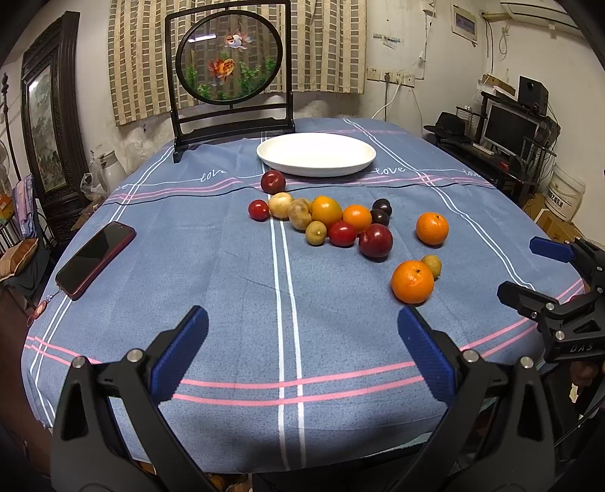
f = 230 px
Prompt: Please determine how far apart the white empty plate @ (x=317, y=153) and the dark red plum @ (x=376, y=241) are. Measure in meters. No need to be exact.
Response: 0.35

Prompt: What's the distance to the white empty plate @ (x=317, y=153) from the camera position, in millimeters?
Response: 521

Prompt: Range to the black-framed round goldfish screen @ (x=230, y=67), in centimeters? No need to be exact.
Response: 49

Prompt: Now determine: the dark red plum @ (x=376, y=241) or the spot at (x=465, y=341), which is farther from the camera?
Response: dark red plum @ (x=376, y=241)

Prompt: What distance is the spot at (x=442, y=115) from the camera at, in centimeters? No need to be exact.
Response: 110

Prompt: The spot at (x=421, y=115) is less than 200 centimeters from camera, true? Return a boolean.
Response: true

